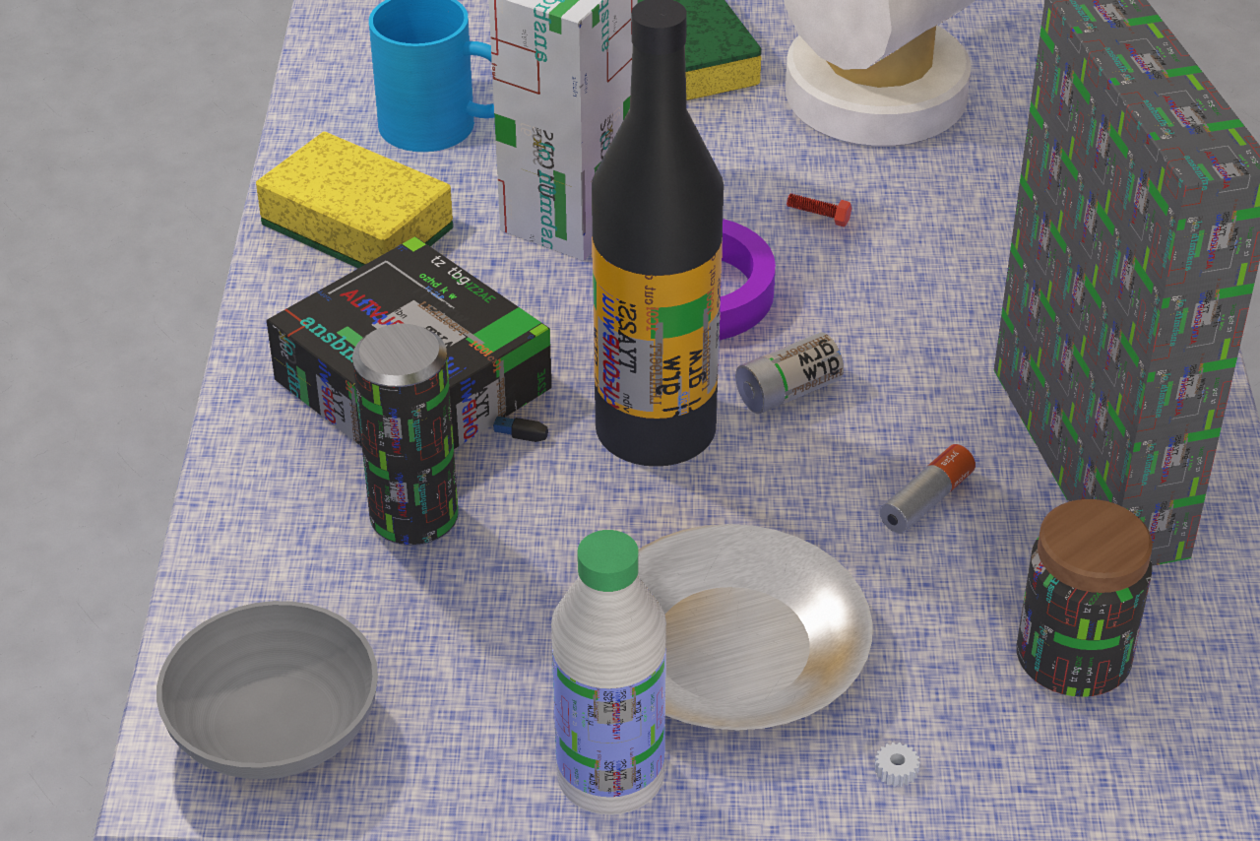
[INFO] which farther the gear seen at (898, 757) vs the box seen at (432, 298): The box
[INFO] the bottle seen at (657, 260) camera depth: 132 centimeters
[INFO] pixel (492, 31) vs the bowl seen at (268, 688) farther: Pixel (492, 31)
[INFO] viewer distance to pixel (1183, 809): 123 centimeters
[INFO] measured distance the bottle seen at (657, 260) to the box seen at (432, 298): 20 centimeters
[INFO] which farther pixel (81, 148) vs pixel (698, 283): Pixel (81, 148)
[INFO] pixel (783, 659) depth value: 130 centimeters
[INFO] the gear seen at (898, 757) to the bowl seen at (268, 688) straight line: 35 centimeters
